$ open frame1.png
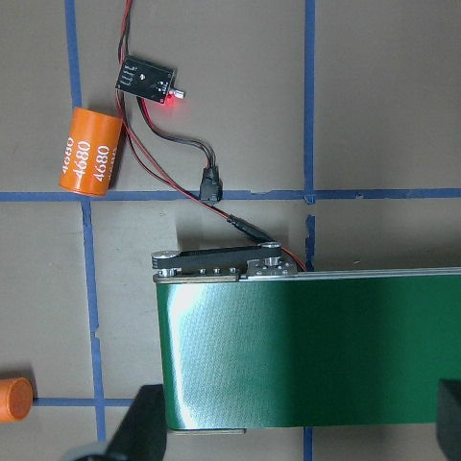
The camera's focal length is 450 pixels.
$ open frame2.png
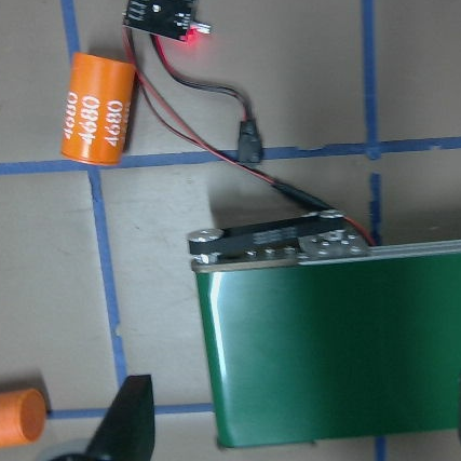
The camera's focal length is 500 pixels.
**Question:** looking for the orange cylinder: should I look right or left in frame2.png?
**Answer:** left

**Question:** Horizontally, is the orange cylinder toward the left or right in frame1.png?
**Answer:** left

